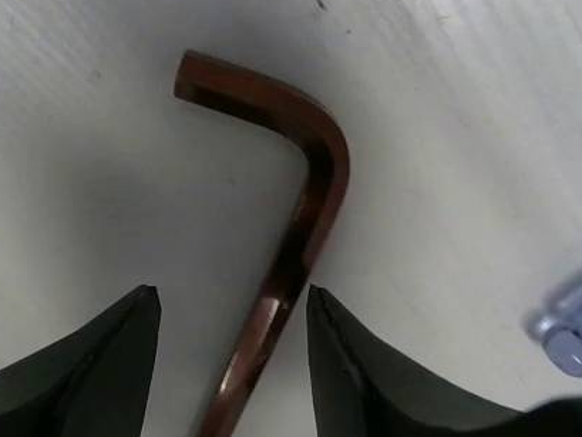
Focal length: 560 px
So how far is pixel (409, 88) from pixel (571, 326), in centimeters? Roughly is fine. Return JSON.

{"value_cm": 8}

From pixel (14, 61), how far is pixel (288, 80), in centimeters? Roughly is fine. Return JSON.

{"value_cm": 6}

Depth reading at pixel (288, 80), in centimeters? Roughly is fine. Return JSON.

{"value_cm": 13}

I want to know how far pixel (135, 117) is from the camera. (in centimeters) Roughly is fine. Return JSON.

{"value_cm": 13}

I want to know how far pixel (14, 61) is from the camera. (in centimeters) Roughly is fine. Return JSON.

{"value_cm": 13}

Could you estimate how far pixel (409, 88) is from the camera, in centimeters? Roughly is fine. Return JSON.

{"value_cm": 13}

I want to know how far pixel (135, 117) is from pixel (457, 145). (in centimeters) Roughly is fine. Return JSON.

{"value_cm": 8}

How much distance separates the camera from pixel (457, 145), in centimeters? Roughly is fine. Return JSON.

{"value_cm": 14}

